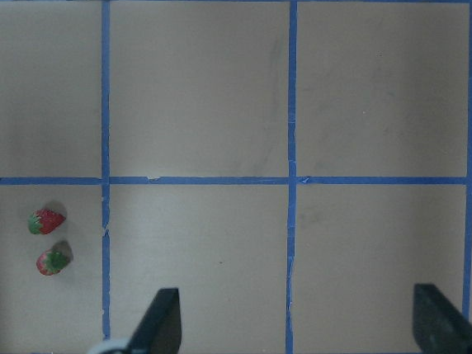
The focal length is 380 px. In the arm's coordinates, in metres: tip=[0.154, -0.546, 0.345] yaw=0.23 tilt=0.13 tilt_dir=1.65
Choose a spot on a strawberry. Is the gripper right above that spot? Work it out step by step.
Strawberry: at (43, 221)
Where the gripper would land: (272, 208)
Error right in the image ≈ -0.286 m
Error up in the image ≈ -0.007 m
Image right, in the arm's axes = (cos(yaw), sin(yaw)) = (cos(0.23), sin(0.23)) = (0.974, 0.228)
Image up, in the arm's axes = (-sin(yaw), cos(yaw)) = (-0.228, 0.974)
Move = error right × image right + error up × image up = -0.286 × (0.974, 0.228) + (-0.007) × (-0.228, 0.974) = (-0.277, -0.072) m
New position = tip + move = (0.154, -0.546) + (-0.277, -0.072) = (-0.123, -0.618) m
Length of the move = √((-0.277)² + (-0.072)²) = 0.286 m
Lined up (within 0.02 m)? 0.286 ≥ 0.02, so no
